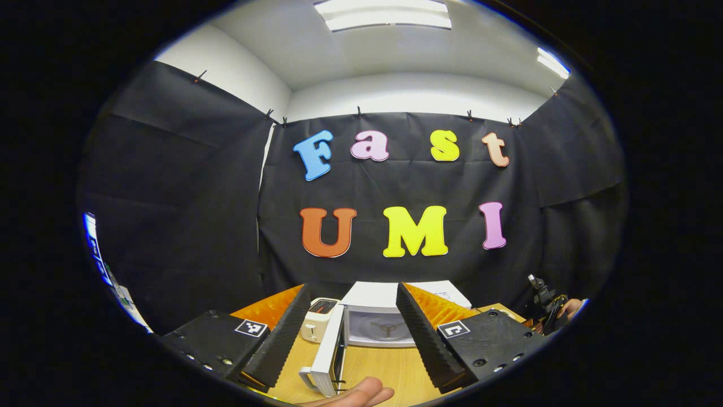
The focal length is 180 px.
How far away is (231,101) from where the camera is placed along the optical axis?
2.257ft

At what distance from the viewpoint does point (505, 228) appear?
72.4 cm

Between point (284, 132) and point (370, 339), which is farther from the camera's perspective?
point (284, 132)

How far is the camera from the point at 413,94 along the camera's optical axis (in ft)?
4.75

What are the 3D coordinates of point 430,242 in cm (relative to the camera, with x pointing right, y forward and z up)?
(34.5, 80.4, -20.2)

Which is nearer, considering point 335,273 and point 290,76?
point 335,273

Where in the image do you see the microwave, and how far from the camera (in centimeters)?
(384, 316), 47.1 centimeters

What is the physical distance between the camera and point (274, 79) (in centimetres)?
139.9

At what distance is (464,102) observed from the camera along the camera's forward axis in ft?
3.60

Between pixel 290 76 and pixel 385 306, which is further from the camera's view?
pixel 290 76

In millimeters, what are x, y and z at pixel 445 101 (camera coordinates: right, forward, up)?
(758, 1190, 1032)

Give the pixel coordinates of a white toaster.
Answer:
[318, 319]

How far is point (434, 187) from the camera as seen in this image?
0.87m

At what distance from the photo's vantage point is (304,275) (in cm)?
83.8

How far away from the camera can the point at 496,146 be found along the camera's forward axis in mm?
817

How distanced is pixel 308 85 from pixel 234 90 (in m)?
1.04

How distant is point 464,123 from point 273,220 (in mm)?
1356

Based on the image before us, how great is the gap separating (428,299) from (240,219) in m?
0.95

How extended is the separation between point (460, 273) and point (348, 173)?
32.79 inches
